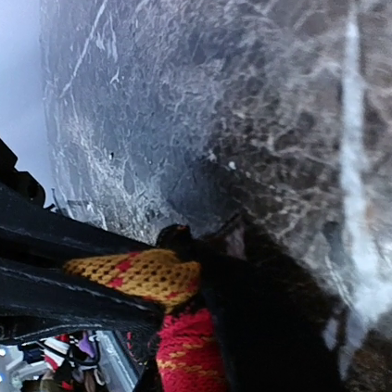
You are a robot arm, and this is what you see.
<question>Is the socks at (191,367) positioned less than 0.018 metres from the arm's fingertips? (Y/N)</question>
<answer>N</answer>
